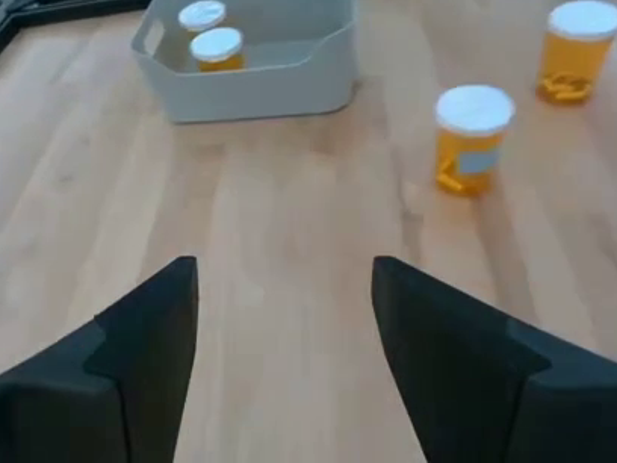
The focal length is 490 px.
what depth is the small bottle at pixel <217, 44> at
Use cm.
41.8 centimeters.

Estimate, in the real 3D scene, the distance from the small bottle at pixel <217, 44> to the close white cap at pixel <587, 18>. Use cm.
27.8 centimeters.

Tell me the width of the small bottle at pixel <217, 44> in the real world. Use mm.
43 millimeters.

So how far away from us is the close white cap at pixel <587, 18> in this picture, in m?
0.347 meters.

